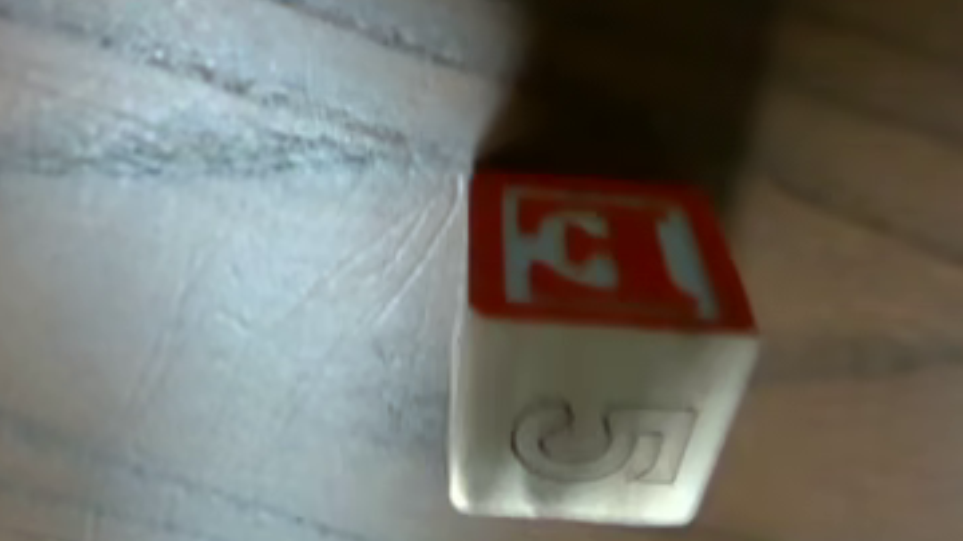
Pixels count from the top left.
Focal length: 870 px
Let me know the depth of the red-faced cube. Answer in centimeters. 8.0 centimetres
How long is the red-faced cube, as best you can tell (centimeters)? 4.0 centimetres
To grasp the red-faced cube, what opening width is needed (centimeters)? 2.8 centimetres
